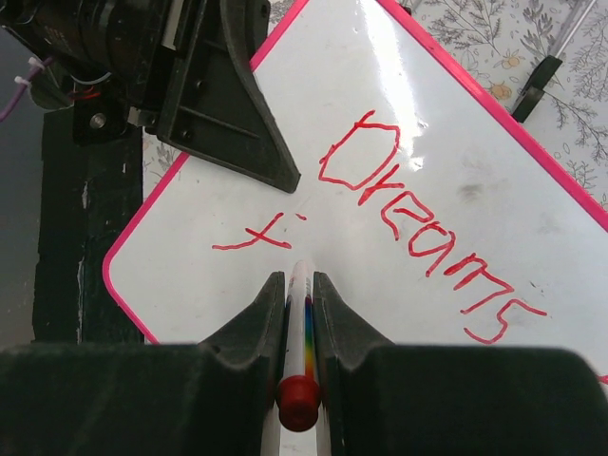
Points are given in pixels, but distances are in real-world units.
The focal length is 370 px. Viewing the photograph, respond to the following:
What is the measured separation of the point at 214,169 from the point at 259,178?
3.8 centimetres

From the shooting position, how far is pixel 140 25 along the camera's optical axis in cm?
21.2

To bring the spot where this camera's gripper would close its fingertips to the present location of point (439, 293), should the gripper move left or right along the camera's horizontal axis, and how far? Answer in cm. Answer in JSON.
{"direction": "right", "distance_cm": 7.8}

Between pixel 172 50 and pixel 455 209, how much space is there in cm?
17.8

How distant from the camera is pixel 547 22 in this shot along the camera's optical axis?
38.5 cm

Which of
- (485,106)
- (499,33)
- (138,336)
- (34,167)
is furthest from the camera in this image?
(34,167)

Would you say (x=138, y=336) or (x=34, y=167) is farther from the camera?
(x=34, y=167)

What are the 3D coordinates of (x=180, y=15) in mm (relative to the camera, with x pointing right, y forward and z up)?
(-65, 196, 115)

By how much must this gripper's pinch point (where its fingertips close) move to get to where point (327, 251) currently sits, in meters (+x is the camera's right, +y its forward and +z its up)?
(0.015, 0.079, 0.008)

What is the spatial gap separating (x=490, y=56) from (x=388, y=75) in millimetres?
257

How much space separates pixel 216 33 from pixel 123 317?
28.5 cm

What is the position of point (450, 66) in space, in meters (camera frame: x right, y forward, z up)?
(0.075, 0.190, 0.085)

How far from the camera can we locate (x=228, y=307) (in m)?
0.256

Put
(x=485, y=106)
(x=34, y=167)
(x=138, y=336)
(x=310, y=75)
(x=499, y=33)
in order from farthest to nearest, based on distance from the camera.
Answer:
1. (x=34, y=167)
2. (x=499, y=33)
3. (x=138, y=336)
4. (x=310, y=75)
5. (x=485, y=106)

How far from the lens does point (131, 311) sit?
0.282 metres

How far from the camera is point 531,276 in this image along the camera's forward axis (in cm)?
19.5

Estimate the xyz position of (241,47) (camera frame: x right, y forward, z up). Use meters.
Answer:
(-0.035, 0.206, 0.103)

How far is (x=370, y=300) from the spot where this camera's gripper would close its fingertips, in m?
0.088

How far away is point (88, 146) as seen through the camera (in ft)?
1.405

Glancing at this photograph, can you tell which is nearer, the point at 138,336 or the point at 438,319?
the point at 438,319

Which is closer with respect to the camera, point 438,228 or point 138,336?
point 438,228

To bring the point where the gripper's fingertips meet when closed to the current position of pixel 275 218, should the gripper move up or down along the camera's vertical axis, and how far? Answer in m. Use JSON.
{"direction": "up", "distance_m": 0.028}

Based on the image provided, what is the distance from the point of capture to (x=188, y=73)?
0.204m

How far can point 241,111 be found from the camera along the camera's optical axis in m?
0.214

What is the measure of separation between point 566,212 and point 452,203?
5.4 cm

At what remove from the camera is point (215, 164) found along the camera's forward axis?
0.240 meters

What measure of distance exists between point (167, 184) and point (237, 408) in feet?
0.740
